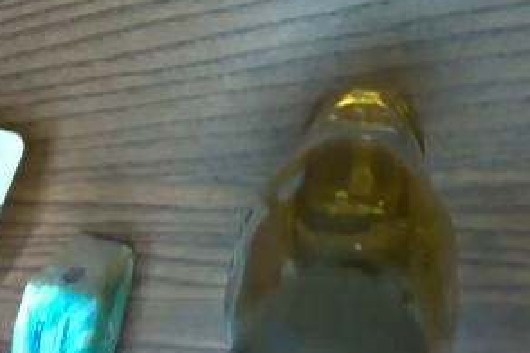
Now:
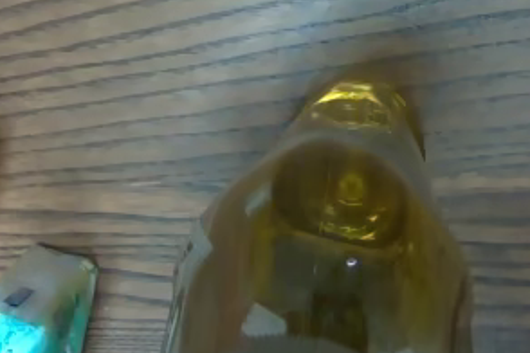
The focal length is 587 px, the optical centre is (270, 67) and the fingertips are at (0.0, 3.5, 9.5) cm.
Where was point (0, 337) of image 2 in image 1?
[60, 307]
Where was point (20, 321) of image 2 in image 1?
[76, 294]
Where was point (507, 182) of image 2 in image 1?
[496, 176]
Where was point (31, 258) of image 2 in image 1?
[76, 244]
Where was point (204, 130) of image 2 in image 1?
[230, 131]
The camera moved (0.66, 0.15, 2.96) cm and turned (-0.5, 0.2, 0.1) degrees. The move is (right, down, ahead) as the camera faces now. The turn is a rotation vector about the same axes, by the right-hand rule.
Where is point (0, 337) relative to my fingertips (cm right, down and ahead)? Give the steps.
Match in image 1: (60, 307)
Lens distortion: small
With the camera's turn undone = (60, 307) rotated by (0.5, -0.2, -0.1) degrees = (59, 302)
Shift in x = 59 - 0 = 59 px
Pixels from centre = 59 - 270 = -211 px
Depth = (focal length * move right - pixels from centre * move ahead) / shift = (587 * 0.66 - (-211) * 2.96) / 59 = (387.42 - (-624.56)) / 59 = 1011.98 / 59 = 17.2 cm
Right of the camera = (x - centre x) * depth / focal length = (0 - 270) * 17.2 / 587 = -7.9 cm
Down from the camera = (y - centre y) * depth / focal length = (337 - 67) * 17.2 / 587 = 7.9 cm
Offset = (right, down, depth) - fingertips = (-7.9, 7.9, 17.2) - (0.0, 3.5, 9.5) = (-7.9, 4.4, 7.7) cm
Would the fingertips close on that exact spot? no
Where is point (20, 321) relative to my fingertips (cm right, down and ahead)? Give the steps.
Match in image 1: (76, 294)
Lens distortion: small
With the camera's turn undone = (76, 294) rotated by (0.5, -0.2, -0.1) degrees = (75, 289)
Shift in x = 75 - 20 = 55 px
Pixels from centre = 75 - 270 = -195 px
Depth = (focal length * move right - pixels from centre * move ahead) / shift = (587 * 0.66 - (-195) * 2.96) / 55 = (387.42 - (-577.2)) / 55 = 964.62 / 55 = 17.5 cm
Right of the camera = (x - centre x) * depth / focal length = (20 - 270) * 17.5 / 587 = -7.5 cm
Down from the camera = (y - centre y) * depth / focal length = (321 - 67) * 17.5 / 587 = 7.6 cm
Offset = (right, down, depth) - fingertips = (-7.5, 7.6, 17.5) - (0.0, 3.5, 9.5) = (-7.5, 4.1, 8.0) cm
Would the fingertips close on that exact spot? no
